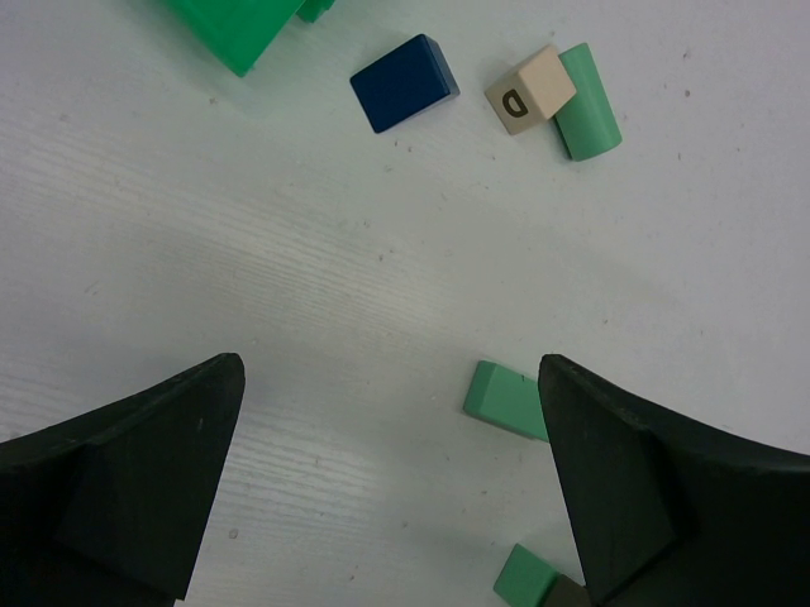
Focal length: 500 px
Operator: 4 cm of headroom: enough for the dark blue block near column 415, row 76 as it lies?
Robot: Yep
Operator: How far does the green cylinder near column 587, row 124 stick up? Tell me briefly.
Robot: It's 2.7 cm tall.
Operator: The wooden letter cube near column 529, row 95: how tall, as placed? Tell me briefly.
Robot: It's 2.7 cm tall.
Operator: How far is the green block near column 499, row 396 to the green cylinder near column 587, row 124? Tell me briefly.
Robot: Just about 15.8 cm.
